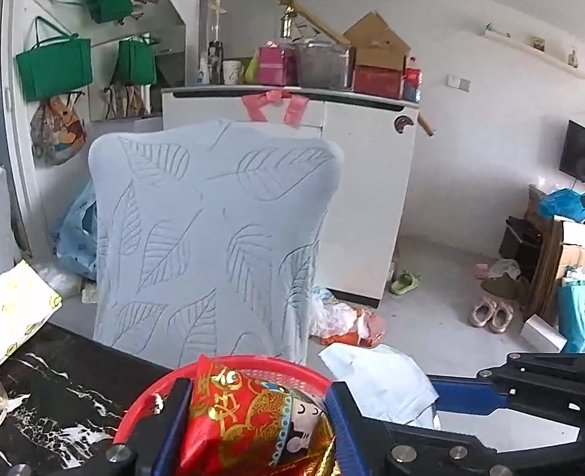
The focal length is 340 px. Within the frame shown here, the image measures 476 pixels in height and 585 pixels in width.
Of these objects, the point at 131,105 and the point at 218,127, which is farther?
the point at 131,105

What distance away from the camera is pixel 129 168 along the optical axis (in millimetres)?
546

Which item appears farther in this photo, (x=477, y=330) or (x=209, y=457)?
(x=477, y=330)

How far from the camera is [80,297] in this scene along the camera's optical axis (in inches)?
59.71

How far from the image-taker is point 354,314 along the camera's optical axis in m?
1.516

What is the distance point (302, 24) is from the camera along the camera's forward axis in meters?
1.581

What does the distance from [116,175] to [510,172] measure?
2629 mm

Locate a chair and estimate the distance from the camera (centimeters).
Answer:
(214, 236), 53.5 centimeters

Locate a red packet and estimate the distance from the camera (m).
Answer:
[252,425], 0.085 m

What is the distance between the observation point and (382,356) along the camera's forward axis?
0.140m

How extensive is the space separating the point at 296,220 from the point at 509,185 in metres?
2.458

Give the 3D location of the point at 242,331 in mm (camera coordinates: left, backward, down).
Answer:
(79, -526, 148)

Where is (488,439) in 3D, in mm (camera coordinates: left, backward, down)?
(-801, -1004, 729)

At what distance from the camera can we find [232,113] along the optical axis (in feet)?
4.784

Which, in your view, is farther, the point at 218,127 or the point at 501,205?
the point at 501,205

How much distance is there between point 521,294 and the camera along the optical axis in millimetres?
1854

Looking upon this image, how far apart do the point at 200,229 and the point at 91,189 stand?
4.065 ft

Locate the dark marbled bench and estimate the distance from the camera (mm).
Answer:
[53,402], 248 mm

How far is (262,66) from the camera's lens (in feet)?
4.400

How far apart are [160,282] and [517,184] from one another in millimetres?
2649
